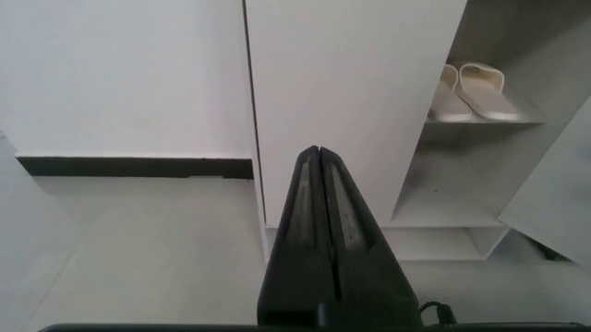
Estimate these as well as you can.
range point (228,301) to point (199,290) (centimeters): 5.8
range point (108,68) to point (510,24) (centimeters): 73.9
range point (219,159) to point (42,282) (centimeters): 41.0
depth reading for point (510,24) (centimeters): 52.5
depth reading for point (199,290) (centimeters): 55.6
